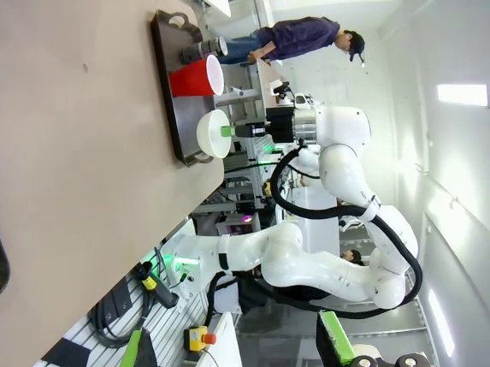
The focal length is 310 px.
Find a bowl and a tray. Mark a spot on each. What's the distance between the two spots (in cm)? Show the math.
Bowl: pixel (214, 145), depth ~ 71.6 cm
Tray: pixel (185, 111), depth ~ 76.6 cm
Difference in the image plane ~ 12.4 cm
Depth difference = 76.6 - 71.6 = 5.0 cm
Total distance = sqrt(difference in the image plane**2 + depth difference**2) = sqrt(12.4**2 + 5.0**2) = 13.4 cm
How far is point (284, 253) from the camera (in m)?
0.797
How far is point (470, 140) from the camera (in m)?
2.248
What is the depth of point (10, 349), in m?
0.283
